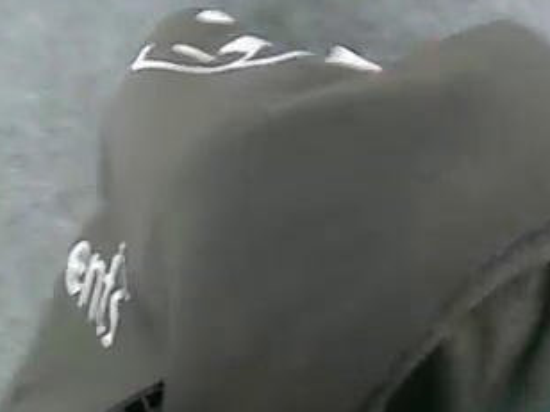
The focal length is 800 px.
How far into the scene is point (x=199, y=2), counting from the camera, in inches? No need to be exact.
approximately 14in
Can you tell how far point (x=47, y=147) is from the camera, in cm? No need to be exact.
approximately 33cm
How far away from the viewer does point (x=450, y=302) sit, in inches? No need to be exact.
approximately 4in
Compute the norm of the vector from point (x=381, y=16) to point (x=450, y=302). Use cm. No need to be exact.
approximately 27cm
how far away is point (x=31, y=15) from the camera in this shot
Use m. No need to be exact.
approximately 0.35m
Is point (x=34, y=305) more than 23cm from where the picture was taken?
yes
